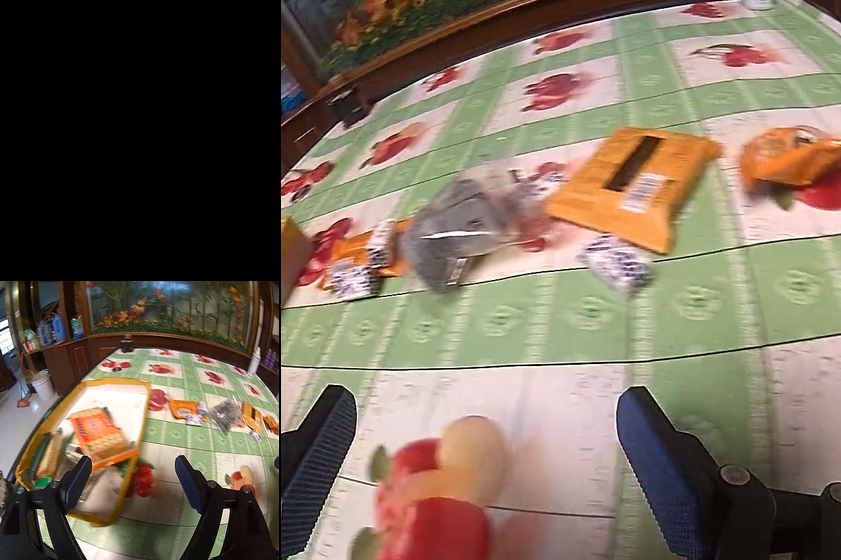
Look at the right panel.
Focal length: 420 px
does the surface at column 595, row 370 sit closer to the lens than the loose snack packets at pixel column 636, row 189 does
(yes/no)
yes
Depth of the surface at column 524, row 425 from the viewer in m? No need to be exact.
about 0.17 m
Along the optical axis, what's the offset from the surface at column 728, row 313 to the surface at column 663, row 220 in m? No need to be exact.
about 0.03 m
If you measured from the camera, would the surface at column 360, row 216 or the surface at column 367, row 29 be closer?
the surface at column 360, row 216
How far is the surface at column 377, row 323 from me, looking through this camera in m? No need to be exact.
about 0.25 m
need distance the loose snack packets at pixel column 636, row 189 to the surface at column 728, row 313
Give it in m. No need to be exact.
about 0.09 m
